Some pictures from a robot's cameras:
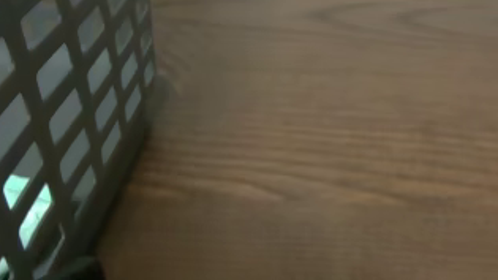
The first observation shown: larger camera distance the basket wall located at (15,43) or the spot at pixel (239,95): spot at pixel (239,95)
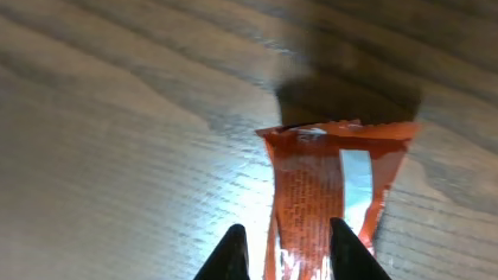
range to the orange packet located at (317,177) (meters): 0.112
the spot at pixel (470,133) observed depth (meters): 0.125
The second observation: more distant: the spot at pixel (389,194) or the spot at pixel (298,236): spot at pixel (389,194)
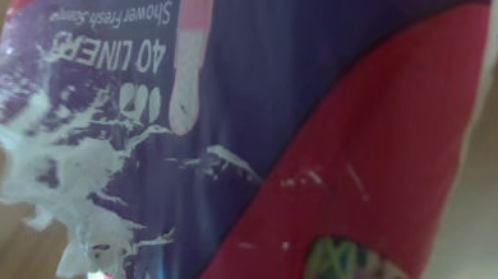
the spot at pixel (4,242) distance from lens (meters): 0.333
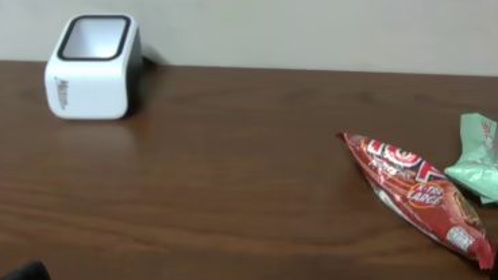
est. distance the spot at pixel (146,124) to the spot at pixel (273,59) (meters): 0.211
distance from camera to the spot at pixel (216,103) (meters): 0.528
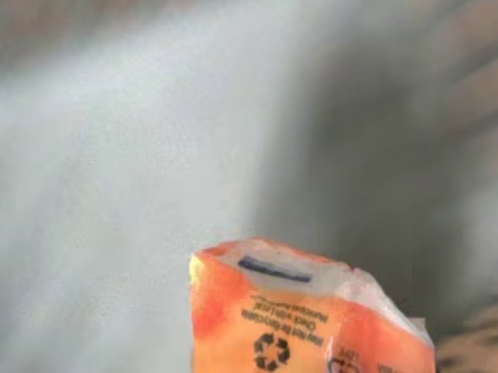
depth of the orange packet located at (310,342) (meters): 0.062
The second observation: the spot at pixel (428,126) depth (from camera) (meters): 0.127
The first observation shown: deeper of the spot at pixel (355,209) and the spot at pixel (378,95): spot at pixel (378,95)
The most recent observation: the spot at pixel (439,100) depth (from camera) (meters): 0.297
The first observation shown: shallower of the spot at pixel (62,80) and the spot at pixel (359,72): spot at pixel (62,80)
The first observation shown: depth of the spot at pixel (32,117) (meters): 0.209
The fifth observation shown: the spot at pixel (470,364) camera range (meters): 0.228
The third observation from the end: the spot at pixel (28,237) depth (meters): 0.314
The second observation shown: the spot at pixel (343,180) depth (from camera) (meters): 0.112
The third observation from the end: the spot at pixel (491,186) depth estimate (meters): 0.150
